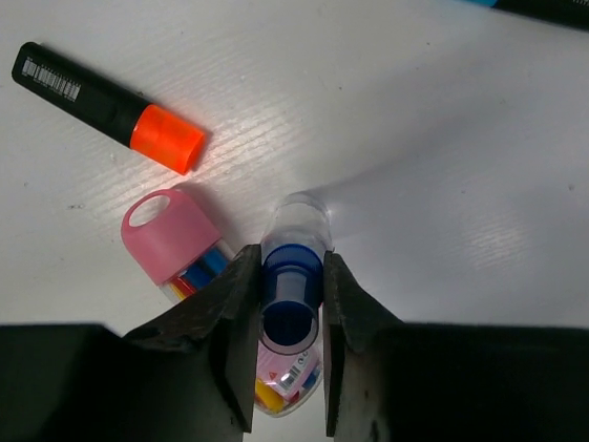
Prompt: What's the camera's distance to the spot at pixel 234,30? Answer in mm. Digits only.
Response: 217

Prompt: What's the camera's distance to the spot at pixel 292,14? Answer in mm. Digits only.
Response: 214

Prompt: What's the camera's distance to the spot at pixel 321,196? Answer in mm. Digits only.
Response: 233

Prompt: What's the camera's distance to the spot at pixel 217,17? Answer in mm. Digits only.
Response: 216

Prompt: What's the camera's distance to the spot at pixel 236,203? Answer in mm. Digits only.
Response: 237

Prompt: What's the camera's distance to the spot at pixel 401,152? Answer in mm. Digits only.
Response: 225

